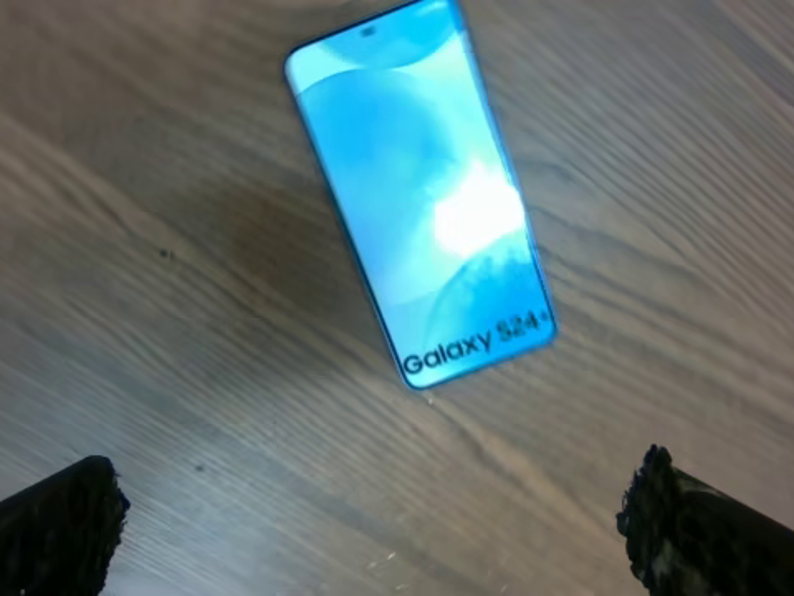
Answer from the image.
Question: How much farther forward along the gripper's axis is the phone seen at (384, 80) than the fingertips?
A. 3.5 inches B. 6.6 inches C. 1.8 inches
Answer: B.

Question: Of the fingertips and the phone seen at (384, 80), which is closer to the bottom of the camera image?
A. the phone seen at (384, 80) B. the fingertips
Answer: B.

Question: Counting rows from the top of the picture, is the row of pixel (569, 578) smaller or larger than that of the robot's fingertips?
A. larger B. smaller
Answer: A.

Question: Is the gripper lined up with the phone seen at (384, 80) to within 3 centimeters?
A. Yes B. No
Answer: B.

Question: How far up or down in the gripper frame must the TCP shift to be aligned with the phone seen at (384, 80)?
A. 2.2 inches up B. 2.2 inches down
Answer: A.

